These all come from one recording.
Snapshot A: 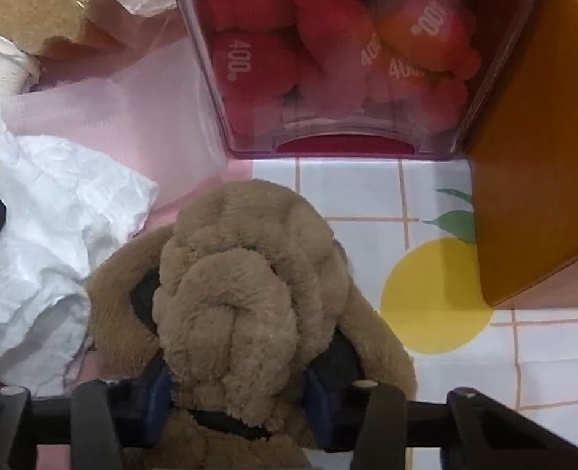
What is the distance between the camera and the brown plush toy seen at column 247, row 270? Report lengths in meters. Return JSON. {"result_m": 0.121}
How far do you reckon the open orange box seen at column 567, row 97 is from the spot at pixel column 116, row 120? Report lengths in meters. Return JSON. {"result_m": 0.210}
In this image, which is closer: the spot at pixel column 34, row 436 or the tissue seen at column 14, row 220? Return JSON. {"result": "spot at pixel column 34, row 436"}
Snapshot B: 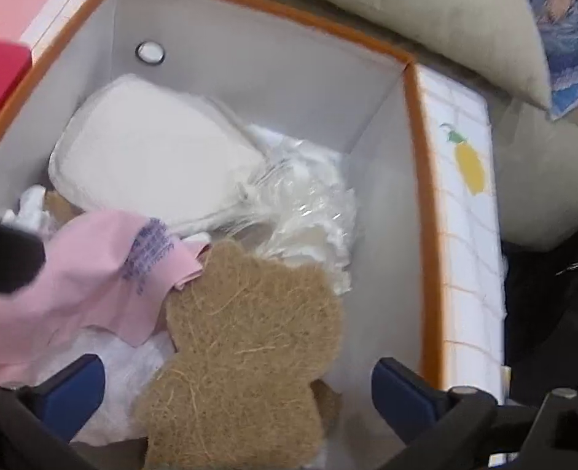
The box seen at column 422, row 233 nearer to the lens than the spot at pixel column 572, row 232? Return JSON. {"result": true}
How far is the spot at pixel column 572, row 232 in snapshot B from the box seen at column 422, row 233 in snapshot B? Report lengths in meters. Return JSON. {"result_m": 0.666}
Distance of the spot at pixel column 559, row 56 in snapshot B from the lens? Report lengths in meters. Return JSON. {"result_m": 0.594}
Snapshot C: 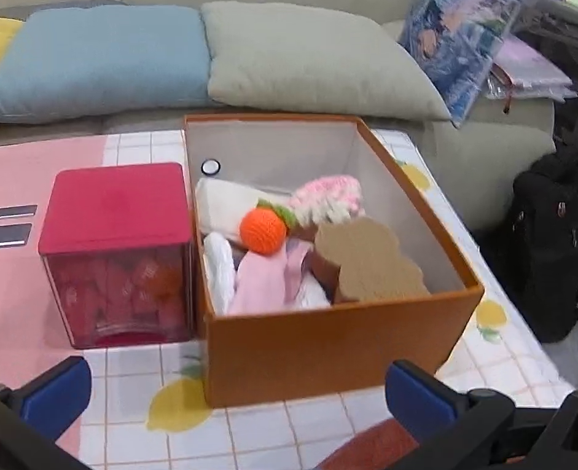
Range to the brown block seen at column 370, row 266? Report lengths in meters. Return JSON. {"result_m": 0.373}
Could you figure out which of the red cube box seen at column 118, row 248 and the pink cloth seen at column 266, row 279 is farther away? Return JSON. {"result": "pink cloth"}
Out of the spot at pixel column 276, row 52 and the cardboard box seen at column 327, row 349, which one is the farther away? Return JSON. {"result": "spot at pixel column 276, row 52"}
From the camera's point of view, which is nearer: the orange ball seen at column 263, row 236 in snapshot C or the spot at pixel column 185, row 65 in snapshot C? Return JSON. {"result": "orange ball seen at column 263, row 236 in snapshot C"}
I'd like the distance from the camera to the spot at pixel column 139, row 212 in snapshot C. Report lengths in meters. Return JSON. {"result_m": 0.348}
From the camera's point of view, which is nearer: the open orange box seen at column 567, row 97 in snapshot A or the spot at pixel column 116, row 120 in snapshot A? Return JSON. {"result": "open orange box seen at column 567, row 97 in snapshot A"}
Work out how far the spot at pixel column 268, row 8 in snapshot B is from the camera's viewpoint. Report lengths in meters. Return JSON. {"result_m": 0.276}
